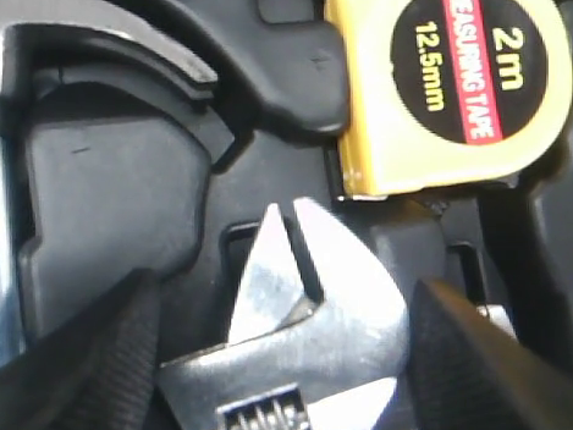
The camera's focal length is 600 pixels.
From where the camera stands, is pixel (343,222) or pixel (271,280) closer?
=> pixel (271,280)
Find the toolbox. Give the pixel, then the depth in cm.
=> (100,192), 12.5 cm
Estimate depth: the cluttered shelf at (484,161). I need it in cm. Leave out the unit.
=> No cluttered shelf in this image.
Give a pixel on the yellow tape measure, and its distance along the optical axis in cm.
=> (456,69), 14.0 cm
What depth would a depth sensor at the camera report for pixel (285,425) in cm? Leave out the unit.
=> 10.9
